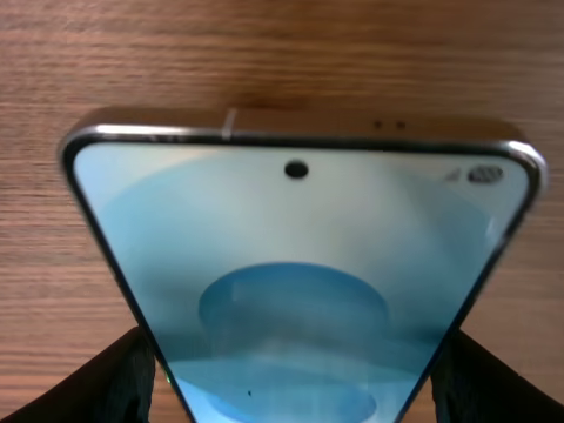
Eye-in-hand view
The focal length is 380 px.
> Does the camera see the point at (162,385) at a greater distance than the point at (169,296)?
Yes
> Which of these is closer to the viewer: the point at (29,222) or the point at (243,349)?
The point at (243,349)
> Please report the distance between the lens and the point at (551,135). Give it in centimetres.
10.0 centimetres
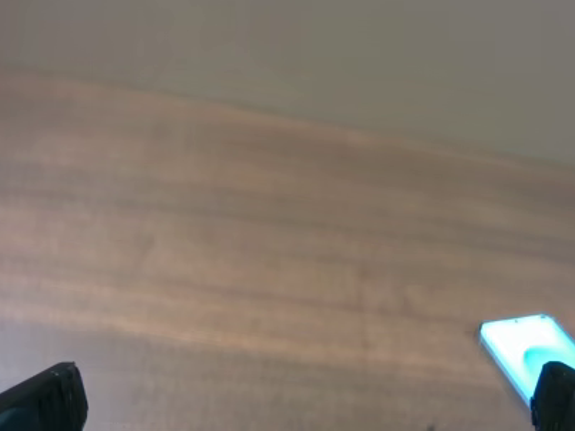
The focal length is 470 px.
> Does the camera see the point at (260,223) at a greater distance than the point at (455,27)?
No
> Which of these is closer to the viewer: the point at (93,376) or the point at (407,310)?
The point at (93,376)
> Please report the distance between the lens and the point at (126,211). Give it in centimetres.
38.4 centimetres
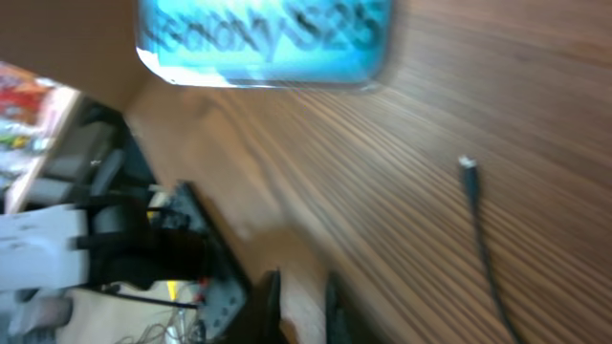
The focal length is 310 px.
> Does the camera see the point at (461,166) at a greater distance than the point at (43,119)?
No
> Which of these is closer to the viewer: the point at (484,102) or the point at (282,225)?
The point at (484,102)
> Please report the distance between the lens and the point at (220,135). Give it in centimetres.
48.5 centimetres
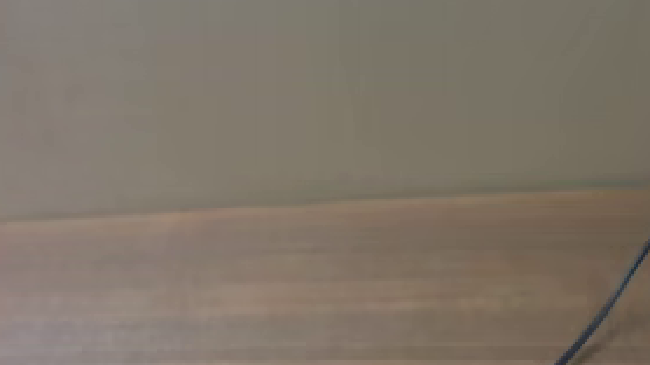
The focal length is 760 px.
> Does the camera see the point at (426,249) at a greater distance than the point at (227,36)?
No
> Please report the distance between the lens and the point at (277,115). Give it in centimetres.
66.1 centimetres
